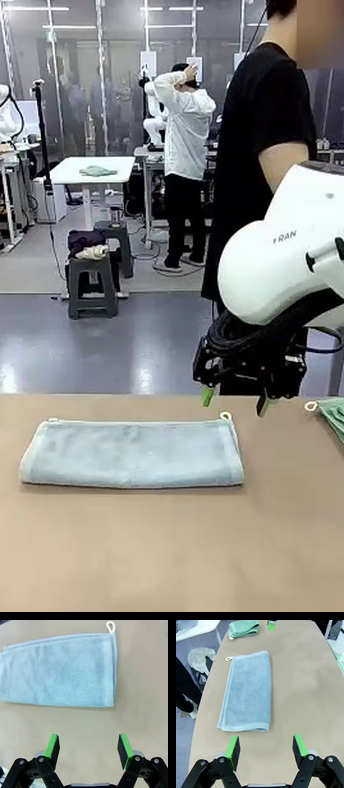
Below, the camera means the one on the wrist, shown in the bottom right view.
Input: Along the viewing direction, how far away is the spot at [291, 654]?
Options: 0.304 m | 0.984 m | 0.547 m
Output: 0.547 m
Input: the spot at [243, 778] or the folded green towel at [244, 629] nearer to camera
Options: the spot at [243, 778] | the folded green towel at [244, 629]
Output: the spot at [243, 778]
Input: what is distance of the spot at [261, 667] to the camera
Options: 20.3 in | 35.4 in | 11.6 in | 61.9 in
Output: 20.3 in
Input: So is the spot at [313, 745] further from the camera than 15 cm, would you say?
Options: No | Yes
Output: Yes
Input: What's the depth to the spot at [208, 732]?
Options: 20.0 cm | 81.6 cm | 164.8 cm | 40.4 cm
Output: 40.4 cm
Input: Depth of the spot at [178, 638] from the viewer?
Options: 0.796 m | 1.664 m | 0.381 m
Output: 0.796 m
